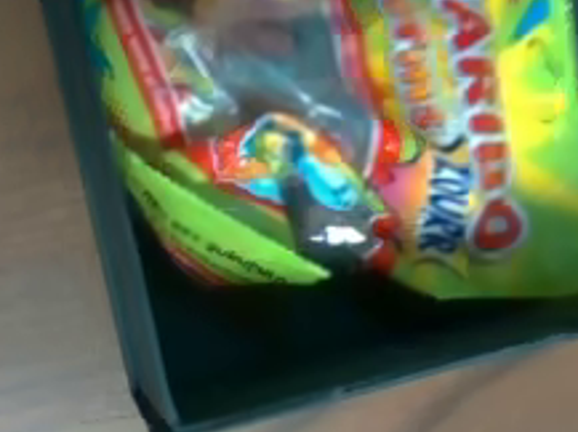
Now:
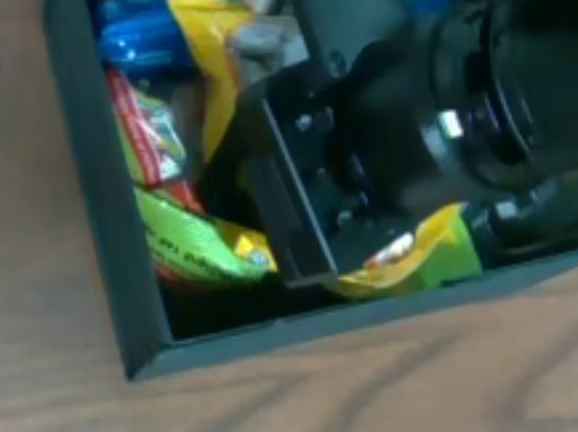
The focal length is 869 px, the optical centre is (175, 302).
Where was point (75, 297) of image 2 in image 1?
[63, 283]
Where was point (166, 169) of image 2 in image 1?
[188, 113]
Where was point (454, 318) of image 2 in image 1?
hidden
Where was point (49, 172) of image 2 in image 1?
[24, 104]
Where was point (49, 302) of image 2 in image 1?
[27, 291]
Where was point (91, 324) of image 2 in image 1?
[85, 319]
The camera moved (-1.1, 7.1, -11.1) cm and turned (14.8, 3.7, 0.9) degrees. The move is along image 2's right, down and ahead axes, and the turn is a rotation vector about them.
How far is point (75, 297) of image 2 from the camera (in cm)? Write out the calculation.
In image 1: (63, 283)
Lens distortion: small
Corrected for the turn = (63, 283) rotated by (-14.8, -3.7, -0.9) degrees = (3, 515)
Shift in y = 515 - 297 = 218 px
Pixels from centre = 515 - 302 = 213 px
Depth = (focal length * move down - pixels from centre * move ahead) / shift = (869 * 7.1 - 213 * (-11.1)) / 218 = (6169.9 - (-2364.3)) / 218 = 8534.2 / 218 = 39.1 cm
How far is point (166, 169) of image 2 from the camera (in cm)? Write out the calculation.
In image 1: (188, 113)
Lens distortion: small
Corrected for the turn = (188, 113) rotated by (-14.8, -3.7, -0.9) degrees = (131, 341)
Shift in y = 341 - 169 = 172 px
Pixels from centre = 341 - 302 = 39 px
Depth = (focal length * move down - pixels from centre * move ahead) / shift = (869 * 7.1 - 39 * (-11.1)) / 172 = (6169.9 - (-432.9)) / 172 = 6602.8 / 172 = 38.4 cm
